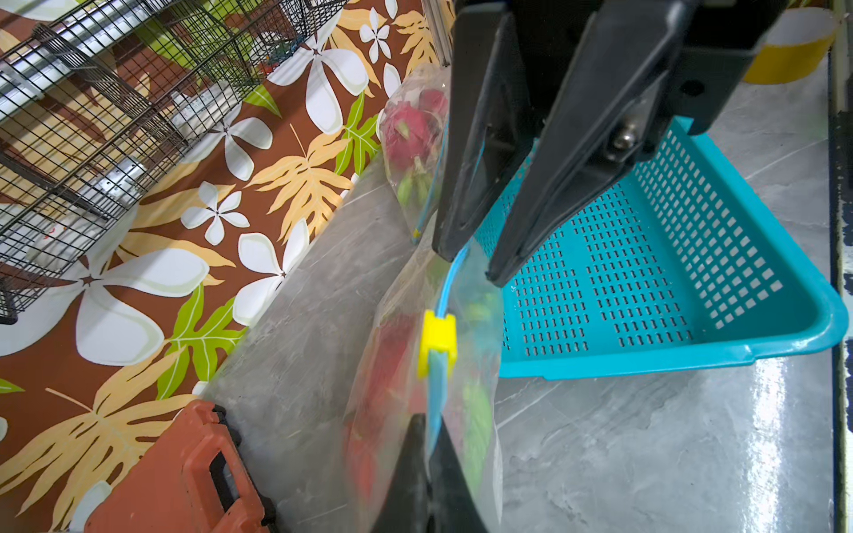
Q: side-to-side offset of the basket at 646,285 from fingertips
Give it in cm. Just the number. Positive means left.
A: -26.4
Q: Find the depth of the basket at 646,285. Give it in cm. Just the number.
A: 35.5
